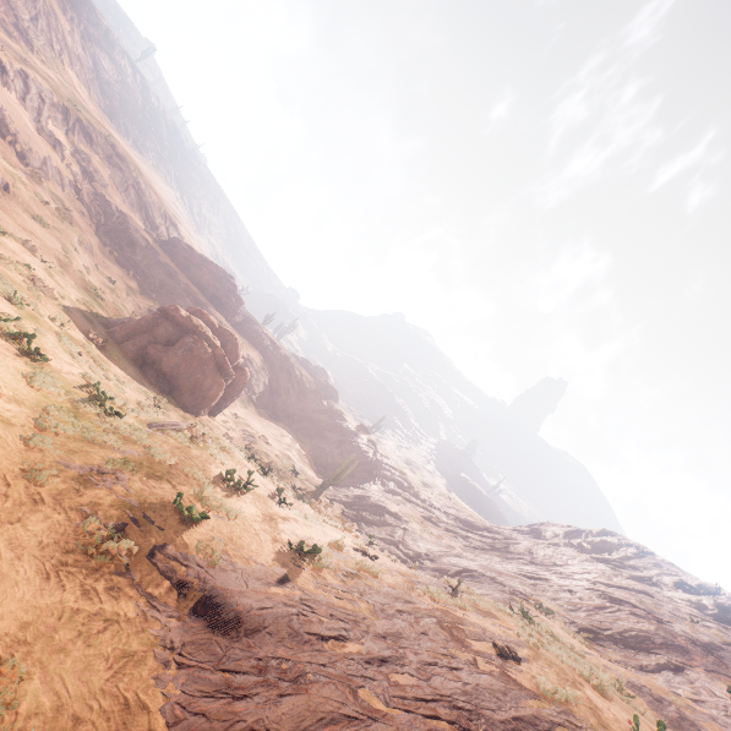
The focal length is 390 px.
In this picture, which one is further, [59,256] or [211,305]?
[211,305]

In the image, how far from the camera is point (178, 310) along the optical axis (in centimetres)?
2417

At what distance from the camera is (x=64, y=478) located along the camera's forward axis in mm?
7152

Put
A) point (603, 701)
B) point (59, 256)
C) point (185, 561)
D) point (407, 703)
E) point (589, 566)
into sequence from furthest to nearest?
1. point (589, 566)
2. point (59, 256)
3. point (603, 701)
4. point (185, 561)
5. point (407, 703)

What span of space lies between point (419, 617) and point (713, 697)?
1747 centimetres

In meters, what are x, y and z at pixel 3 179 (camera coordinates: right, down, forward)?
(-22.80, -11.69, 25.44)

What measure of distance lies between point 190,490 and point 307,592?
11.9 feet

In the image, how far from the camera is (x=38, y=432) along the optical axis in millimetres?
7975

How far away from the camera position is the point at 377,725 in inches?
197

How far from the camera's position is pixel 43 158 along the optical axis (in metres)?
36.4

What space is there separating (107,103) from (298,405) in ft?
199

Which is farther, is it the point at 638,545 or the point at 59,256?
the point at 638,545

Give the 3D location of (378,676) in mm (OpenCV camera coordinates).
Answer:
(215, 4826, 5993)

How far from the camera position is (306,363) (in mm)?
65459

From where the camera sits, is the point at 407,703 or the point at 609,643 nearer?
the point at 407,703

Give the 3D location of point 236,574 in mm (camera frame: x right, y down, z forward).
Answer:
(-2415, 3957, 7388)

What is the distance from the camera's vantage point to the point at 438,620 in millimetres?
8463

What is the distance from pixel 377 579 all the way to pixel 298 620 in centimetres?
328

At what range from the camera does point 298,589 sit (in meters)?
7.78

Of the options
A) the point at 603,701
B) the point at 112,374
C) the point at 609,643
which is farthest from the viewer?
the point at 609,643

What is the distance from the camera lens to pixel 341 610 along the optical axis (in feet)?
24.9

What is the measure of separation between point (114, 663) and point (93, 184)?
53.1 m

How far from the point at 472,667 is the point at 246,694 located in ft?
13.1
